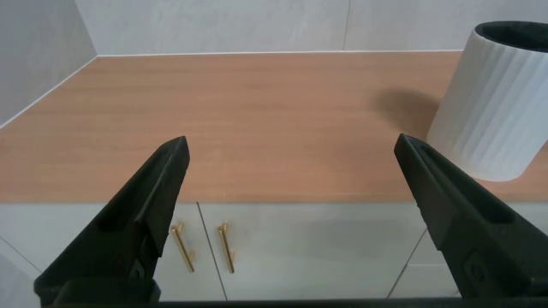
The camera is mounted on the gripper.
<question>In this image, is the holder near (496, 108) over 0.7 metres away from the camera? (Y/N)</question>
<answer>N.</answer>
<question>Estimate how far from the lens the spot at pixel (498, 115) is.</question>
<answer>0.385 metres.</answer>
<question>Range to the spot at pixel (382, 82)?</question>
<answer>0.728 metres.</answer>
